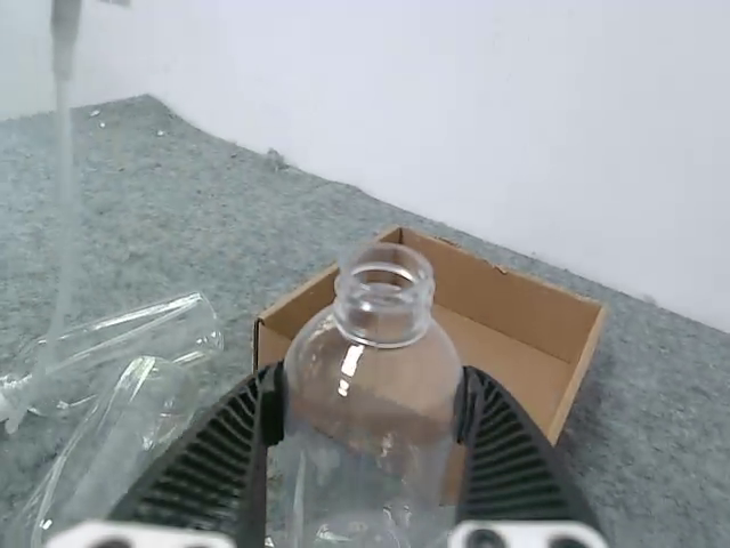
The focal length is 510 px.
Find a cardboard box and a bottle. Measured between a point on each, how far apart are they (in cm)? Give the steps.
Cardboard box: pixel (528, 331), depth ≈ 36.4 cm
Bottle: pixel (373, 368), depth ≈ 11.2 cm
Offset in the image plane ≈ 11.0 cm
Depth offset = 36.4 - 11.2 = 25.2 cm
Total distance = √(offset in the image plane² + depth offset²) = √(11.0² + 25.2²) = 27.5 cm
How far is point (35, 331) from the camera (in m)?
0.316
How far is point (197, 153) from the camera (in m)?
0.598
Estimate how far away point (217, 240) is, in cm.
43.8
